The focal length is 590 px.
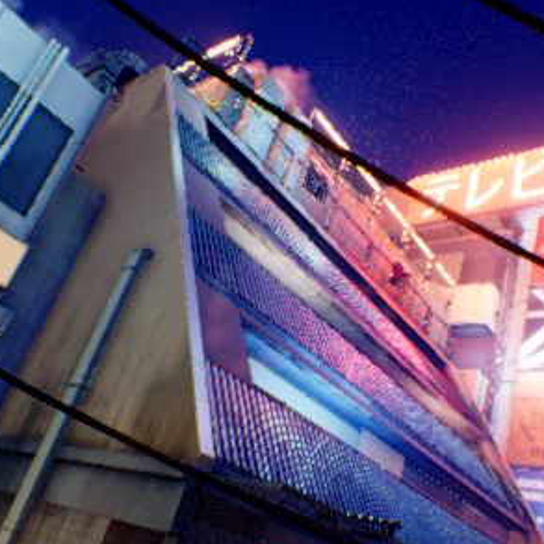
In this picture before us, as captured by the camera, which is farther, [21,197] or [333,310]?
[333,310]

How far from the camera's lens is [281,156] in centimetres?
1819

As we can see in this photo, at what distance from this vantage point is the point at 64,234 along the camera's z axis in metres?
11.9

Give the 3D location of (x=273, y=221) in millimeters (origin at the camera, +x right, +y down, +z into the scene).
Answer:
(99, -1197, 15082)

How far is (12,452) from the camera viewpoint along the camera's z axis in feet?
31.0

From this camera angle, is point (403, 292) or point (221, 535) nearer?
point (221, 535)

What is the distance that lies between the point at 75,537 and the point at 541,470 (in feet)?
71.6

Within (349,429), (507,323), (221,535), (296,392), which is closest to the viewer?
(221,535)

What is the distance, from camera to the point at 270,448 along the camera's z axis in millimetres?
8238

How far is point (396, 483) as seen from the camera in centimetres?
1141

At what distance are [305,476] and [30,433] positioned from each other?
14.5 ft

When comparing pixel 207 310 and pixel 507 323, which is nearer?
pixel 207 310

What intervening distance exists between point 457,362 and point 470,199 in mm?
10905

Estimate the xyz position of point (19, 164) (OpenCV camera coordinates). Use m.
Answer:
(-3.52, -1.47, 8.84)

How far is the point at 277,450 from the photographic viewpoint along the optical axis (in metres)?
8.38

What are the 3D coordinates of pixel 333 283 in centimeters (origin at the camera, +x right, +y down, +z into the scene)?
(175, 36, 1642)

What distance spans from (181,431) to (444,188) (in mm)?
33521

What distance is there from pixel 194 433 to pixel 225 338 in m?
2.43

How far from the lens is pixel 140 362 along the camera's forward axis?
28.2 feet

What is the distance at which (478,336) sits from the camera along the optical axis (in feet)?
99.0

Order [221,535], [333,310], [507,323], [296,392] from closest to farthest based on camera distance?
[221,535]
[296,392]
[333,310]
[507,323]

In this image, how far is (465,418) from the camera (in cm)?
2105

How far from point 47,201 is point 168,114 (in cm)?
510
